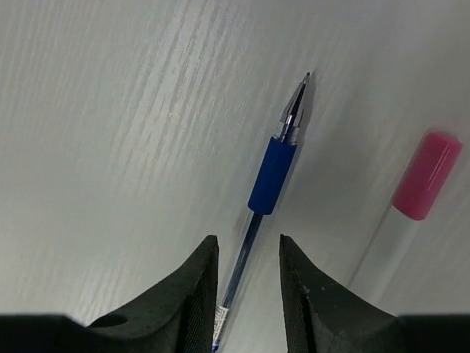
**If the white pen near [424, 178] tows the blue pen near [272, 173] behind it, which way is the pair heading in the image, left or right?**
Right.

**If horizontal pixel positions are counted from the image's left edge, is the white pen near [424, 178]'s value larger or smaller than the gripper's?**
Larger.

